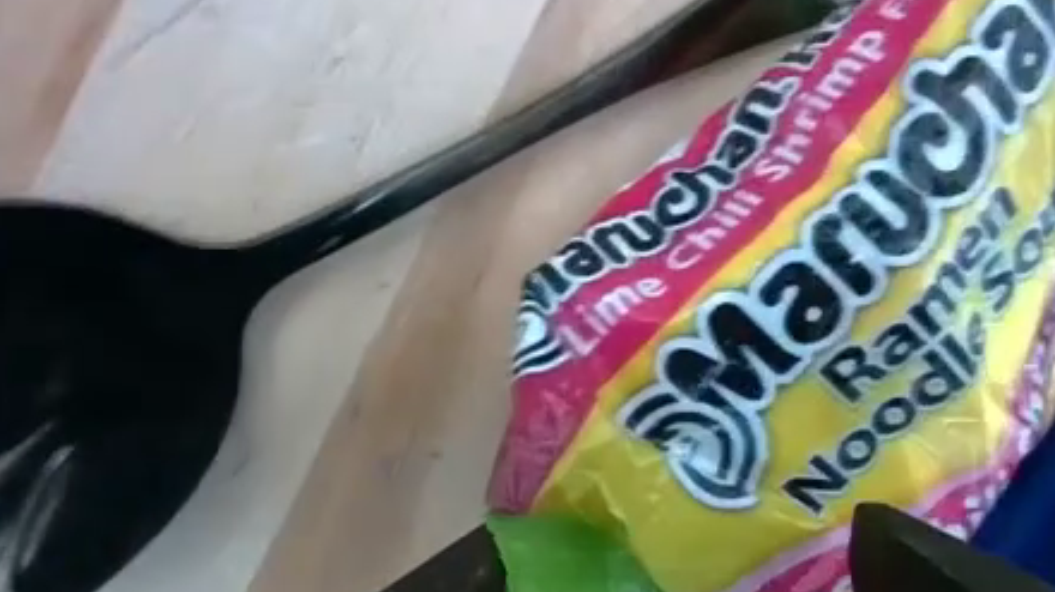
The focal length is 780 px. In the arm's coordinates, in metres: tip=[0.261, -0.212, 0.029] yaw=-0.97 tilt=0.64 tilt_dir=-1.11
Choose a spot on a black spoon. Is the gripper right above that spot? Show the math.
Black spoon: pixel (20, 418)
Spot straight below the gripper: (699, 535)
Error right in the image ≈ -0.071 m
Error up in the image ≈ 0.028 m
Image right, in the arm's axes = (cos(yaw), sin(yaw)) = (cos(-0.97), sin(-0.97)) = (0.565, -0.825)
Image up, in the arm's axes = (-sin(yaw), cos(yaw)) = (0.825, 0.565)
Move = error right × image right + error up × image up = -0.071 × (0.565, -0.825) + 0.028 × (0.825, 0.565) = (-0.017, 0.074) m
Target = tip + move = (0.261, -0.212) + (-0.017, 0.074) = (0.244, -0.138) m
Distance to move = √((-0.017)² + 0.074²) = 0.076 m
Lined up (within 0.02 m)? 0.076 ≥ 0.02, so no
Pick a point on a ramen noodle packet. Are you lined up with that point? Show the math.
Ramen noodle packet: pixel (838, 372)
Spot straight below the gripper: (699, 535)
Error right in the image ≈ 0.015 m
Error up in the image ≈ 0.024 m
Image right, in the arm's axes = (cos(yaw), sin(yaw)) = (cos(-0.97), sin(-0.97)) = (0.565, -0.825)
Image up, in the arm's axes = (-sin(yaw), cos(yaw)) = (0.825, 0.565)
Move = error right × image right + error up × image up = 0.015 × (0.565, -0.825) + 0.024 × (0.825, 0.565) = (0.028, 0.001) m
Target = tip + move = (0.261, -0.212) + (0.028, 0.001) = (0.289, -0.211) m
Distance to move = √(0.028² + 0.001²) = 0.028 m
Lined up (within 0.02 m)? 0.028 ≥ 0.02, so no
